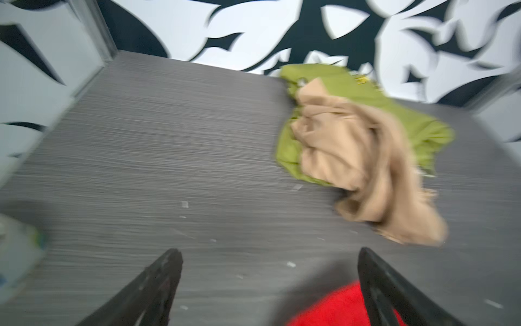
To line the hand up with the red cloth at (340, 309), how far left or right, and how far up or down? right: 82 mm, then down: 138 mm
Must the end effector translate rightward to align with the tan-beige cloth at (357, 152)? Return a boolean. true
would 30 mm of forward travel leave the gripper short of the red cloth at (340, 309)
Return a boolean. true
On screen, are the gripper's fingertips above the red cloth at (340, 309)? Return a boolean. true
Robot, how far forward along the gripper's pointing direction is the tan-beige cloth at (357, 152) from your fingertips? 176 mm
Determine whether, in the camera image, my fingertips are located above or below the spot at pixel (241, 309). above
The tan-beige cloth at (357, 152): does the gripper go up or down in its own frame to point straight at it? down
